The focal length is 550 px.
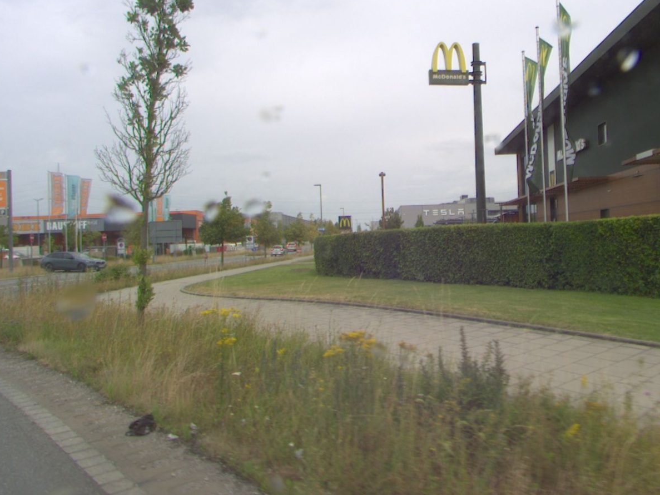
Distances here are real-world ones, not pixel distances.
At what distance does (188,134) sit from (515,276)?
8.61m

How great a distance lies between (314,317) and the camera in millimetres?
10191

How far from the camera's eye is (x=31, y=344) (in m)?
8.53

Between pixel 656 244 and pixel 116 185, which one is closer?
pixel 116 185

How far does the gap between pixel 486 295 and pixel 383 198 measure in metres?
25.9

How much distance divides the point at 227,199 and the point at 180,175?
31.9 m

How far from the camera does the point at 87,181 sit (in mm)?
67605

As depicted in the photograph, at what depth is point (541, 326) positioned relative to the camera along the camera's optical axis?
7.85 m

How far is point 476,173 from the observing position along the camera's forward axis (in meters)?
53.3

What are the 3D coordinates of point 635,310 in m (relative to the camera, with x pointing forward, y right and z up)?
(9.12, 5.41, -1.09)

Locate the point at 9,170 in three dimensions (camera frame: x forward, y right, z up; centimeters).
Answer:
(4244, -2268, 537)

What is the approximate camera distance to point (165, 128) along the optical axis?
856 centimetres

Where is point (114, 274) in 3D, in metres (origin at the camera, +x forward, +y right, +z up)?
(24.17, -8.81, -1.04)

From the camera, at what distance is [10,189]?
42.6 meters

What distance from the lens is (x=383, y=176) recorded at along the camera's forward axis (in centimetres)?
3750

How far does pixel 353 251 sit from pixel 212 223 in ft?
72.1

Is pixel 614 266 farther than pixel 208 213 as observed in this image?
No

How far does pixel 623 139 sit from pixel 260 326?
22.8 m

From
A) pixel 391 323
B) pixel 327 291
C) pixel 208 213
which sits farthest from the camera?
pixel 208 213

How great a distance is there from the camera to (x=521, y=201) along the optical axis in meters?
44.2

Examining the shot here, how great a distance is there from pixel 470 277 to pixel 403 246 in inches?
110

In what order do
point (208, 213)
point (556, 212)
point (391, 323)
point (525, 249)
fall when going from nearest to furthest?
point (391, 323)
point (525, 249)
point (556, 212)
point (208, 213)

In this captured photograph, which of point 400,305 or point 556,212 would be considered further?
point 556,212
